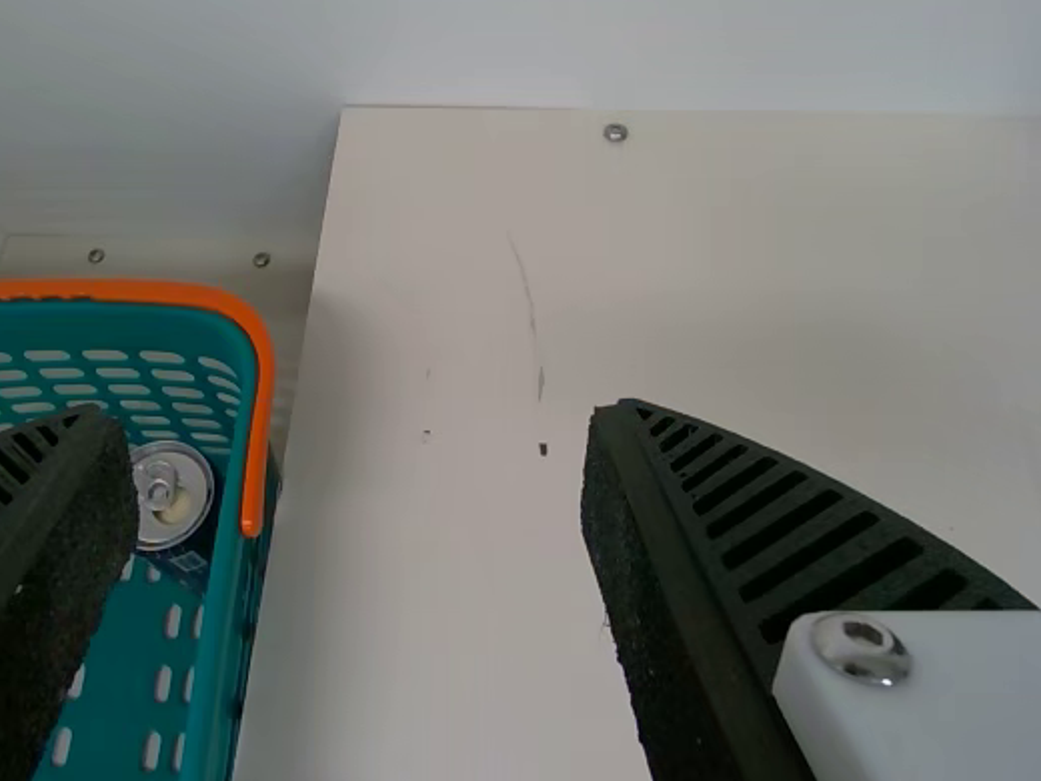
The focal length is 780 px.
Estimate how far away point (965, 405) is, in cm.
37.7
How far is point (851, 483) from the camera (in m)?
0.36
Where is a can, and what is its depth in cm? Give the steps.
Pixel: (173, 493)
Opposite edges: (173, 441), (173, 575)
Size in pixels = 575 - 441 = 134 px
Real size ≈ 6.6 cm
Distance from the camera = focal length * real size / size in pixels = 780 * 6.6 / 134 = 38.4 cm
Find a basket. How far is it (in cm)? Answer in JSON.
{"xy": [255, 429], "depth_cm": 32.3}
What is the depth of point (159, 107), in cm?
50.2
